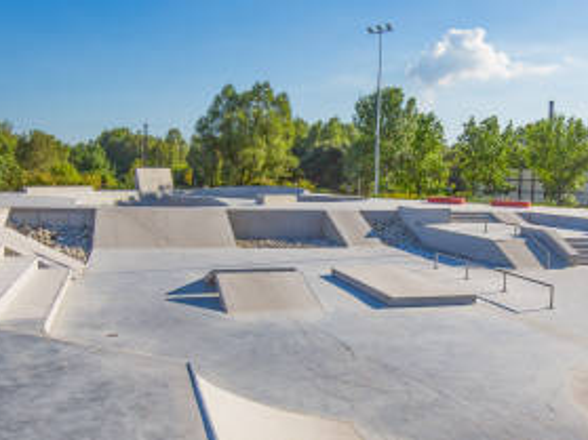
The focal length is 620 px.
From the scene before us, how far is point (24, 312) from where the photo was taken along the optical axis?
9237mm

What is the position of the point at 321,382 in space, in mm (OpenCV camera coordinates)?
(316, 1803, 6860)

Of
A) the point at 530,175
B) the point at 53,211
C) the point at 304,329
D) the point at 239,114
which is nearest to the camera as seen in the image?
the point at 304,329

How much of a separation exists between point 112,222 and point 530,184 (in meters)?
28.4

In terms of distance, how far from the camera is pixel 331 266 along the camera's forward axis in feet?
49.5

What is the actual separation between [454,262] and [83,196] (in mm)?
21955

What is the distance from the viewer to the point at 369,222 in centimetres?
2243

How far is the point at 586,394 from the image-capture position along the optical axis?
6455 millimetres

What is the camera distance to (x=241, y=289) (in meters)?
11.1

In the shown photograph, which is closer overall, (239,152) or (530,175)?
(530,175)

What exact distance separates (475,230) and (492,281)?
236 inches

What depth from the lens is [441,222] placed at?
852 inches

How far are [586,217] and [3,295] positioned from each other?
62.3ft

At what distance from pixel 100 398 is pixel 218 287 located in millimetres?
7340

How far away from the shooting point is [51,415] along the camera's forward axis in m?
3.92

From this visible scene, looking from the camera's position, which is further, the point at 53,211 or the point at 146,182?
the point at 146,182

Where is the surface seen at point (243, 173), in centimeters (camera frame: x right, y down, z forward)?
(-420, -396, 5312)

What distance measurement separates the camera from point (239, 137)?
5232 centimetres

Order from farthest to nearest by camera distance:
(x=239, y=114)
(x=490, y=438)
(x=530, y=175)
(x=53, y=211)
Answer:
1. (x=239, y=114)
2. (x=530, y=175)
3. (x=53, y=211)
4. (x=490, y=438)

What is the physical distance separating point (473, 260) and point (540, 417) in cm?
1167

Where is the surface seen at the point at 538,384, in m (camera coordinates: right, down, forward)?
(2.76, 1.86, 6.78)

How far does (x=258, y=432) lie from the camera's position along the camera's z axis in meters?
4.33
